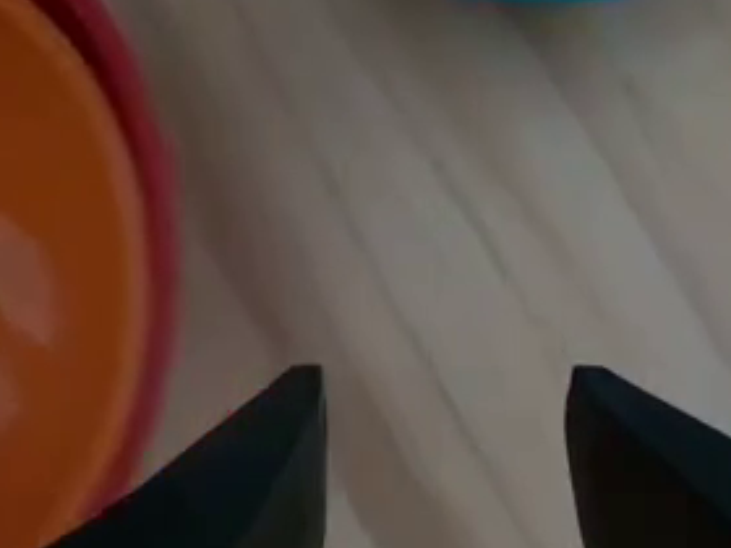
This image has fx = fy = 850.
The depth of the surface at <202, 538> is 6.3 cm.
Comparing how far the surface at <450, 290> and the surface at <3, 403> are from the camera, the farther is the surface at <450, 290>.
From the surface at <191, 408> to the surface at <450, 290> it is 10.5 cm.
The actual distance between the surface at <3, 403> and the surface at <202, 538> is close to 22.9 cm.
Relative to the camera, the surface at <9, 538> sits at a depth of 22.7 cm.
